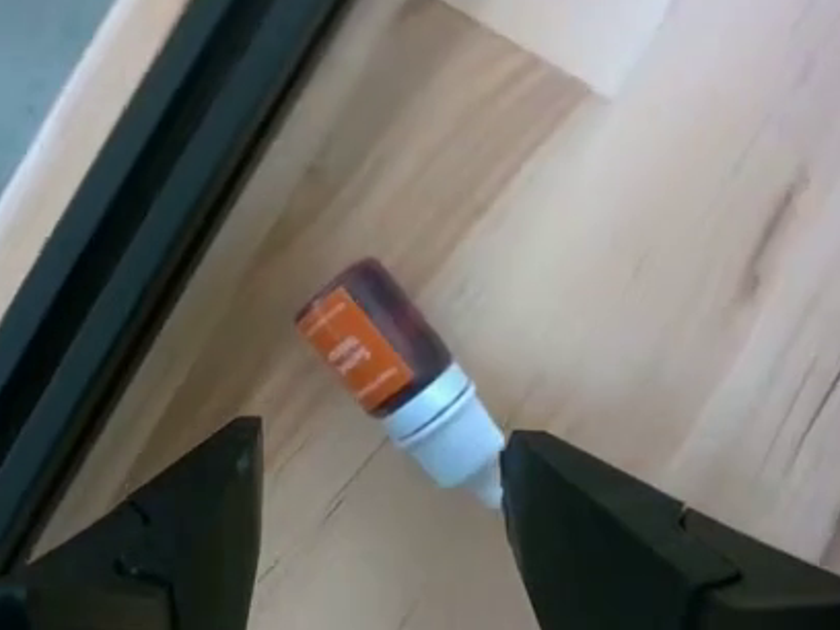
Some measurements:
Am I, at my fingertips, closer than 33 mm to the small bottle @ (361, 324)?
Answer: yes
